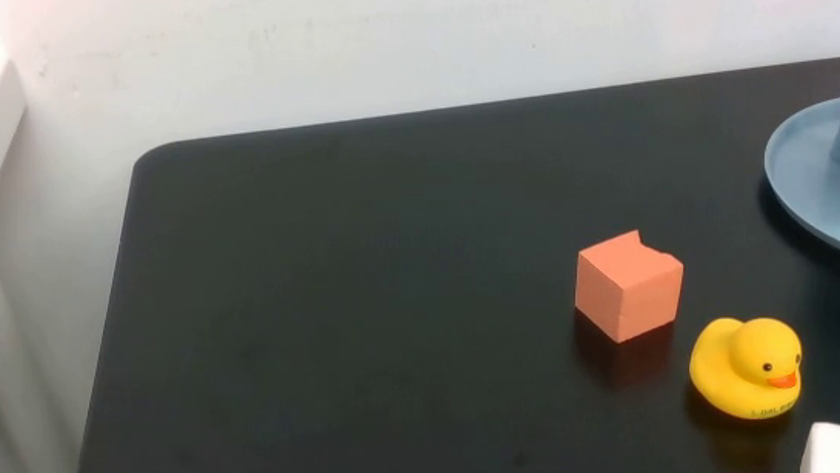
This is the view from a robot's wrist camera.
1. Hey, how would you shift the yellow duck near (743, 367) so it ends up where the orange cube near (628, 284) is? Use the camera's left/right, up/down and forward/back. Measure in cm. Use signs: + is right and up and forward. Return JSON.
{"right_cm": -4.3, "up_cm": 4.1, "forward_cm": 3.7}
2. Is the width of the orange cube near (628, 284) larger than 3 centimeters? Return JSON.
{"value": true}
